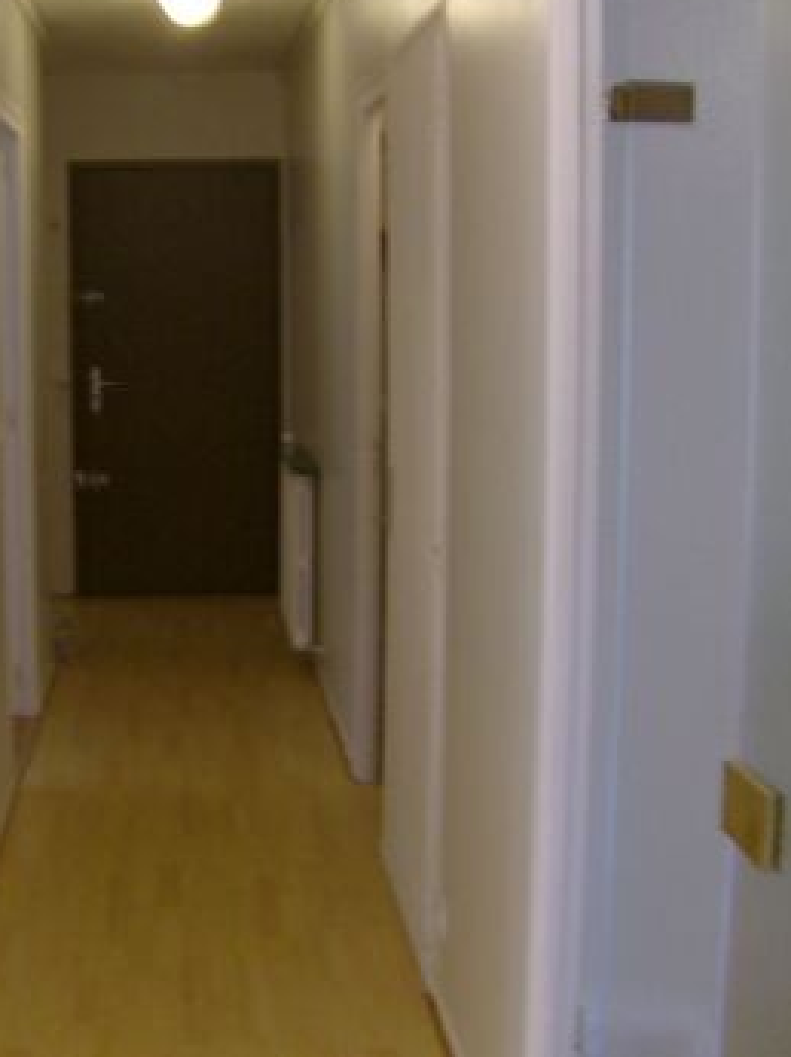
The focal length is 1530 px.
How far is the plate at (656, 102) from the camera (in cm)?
206.0
